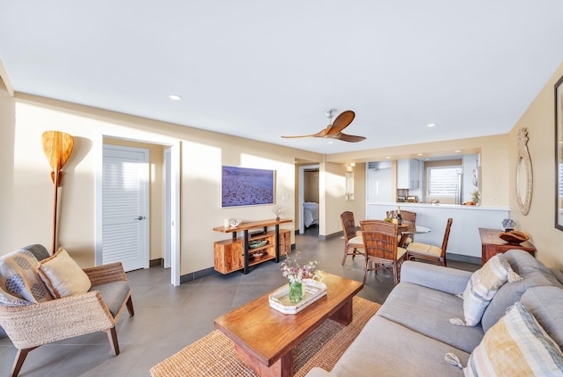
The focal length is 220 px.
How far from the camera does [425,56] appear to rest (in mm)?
1621

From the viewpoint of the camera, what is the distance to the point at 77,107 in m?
2.50

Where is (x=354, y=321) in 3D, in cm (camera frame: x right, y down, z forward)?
(77, 140, 236)

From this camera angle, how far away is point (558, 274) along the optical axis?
164 centimetres

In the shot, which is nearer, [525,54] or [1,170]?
[525,54]

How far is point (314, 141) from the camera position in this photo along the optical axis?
173 inches

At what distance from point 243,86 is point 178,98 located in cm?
78

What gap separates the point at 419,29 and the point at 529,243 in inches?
111

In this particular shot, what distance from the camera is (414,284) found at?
2.22 meters

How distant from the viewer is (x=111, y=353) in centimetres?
191

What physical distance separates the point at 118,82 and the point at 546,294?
11.0ft

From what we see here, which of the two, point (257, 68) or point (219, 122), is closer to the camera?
point (257, 68)

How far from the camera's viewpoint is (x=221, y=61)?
1.69 metres

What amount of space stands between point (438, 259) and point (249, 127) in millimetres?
3412

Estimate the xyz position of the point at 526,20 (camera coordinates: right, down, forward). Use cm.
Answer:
(139, -96, 127)

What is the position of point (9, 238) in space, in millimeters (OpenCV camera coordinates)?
(-2634, 481, 2141)

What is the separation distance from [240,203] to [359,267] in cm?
244

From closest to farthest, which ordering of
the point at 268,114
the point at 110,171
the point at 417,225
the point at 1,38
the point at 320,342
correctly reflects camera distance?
1. the point at 1,38
2. the point at 320,342
3. the point at 268,114
4. the point at 110,171
5. the point at 417,225

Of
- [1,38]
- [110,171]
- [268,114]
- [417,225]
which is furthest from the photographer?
[417,225]

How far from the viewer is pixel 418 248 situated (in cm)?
347

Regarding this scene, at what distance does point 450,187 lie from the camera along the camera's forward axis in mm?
7426

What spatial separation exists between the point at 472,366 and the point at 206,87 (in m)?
2.65

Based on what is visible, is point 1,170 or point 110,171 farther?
point 110,171
